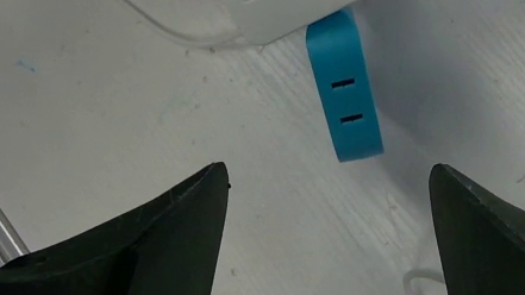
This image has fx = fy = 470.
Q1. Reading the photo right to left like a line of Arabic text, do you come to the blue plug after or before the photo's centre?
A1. before

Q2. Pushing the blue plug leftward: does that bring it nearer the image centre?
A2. yes

